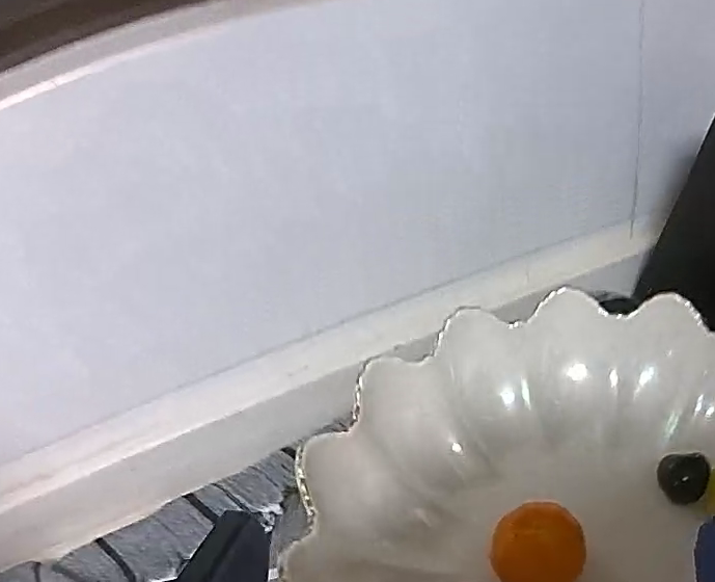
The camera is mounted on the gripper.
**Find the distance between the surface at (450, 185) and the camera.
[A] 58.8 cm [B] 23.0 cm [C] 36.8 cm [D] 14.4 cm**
C

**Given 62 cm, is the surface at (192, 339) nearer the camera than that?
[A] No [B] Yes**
B

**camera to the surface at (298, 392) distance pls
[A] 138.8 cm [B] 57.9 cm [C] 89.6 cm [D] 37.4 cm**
D

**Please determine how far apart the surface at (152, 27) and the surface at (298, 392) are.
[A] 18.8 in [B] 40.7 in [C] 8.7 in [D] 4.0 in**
C

